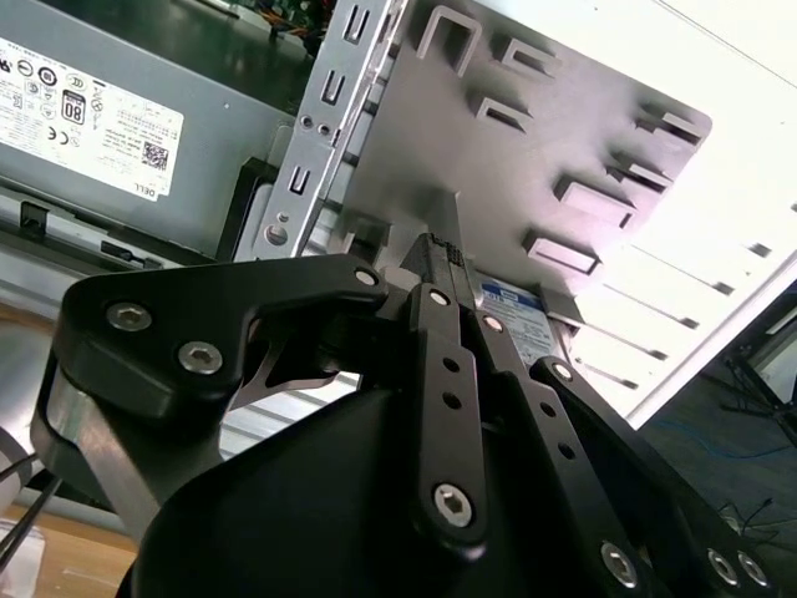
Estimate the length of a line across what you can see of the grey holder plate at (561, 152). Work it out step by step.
True size: about 21.1 cm
Opposite edges: (379, 106), (634, 230)
Size in pixels = sqrt((634 - 379)^2 + (230 - 106)^2) = 284 px
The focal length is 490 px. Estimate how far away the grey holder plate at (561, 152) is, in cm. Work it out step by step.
Distance = focal length * true size / size in pixels = 490 * 21.1 / 284 = 36.4 cm
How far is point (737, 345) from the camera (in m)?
1.32
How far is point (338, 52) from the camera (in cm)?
16.8
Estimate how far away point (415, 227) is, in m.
0.38
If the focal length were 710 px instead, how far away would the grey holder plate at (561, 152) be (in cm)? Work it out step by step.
Distance = focal length * true size / size in pixels = 710 * 21.1 / 284 = 52.8 cm
